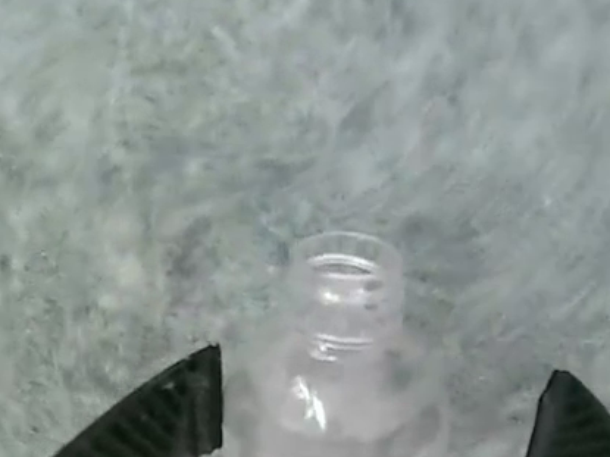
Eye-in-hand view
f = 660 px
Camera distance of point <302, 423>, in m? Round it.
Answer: 0.14m
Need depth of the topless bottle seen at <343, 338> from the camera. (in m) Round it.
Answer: 0.14m
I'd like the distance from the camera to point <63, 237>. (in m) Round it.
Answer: 0.14m
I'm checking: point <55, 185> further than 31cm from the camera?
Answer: No
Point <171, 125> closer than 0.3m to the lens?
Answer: Yes
